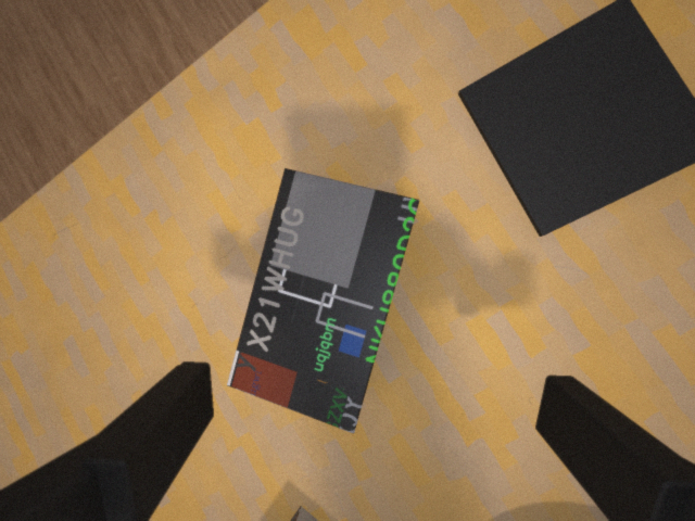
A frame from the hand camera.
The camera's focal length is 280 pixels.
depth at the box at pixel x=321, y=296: 12.8 cm
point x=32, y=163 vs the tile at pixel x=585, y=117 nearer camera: The tile at pixel x=585, y=117
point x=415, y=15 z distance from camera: 15.9 cm
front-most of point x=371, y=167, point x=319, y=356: Point x=319, y=356
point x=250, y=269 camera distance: 17.2 cm
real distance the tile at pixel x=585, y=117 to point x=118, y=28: 170.7 cm
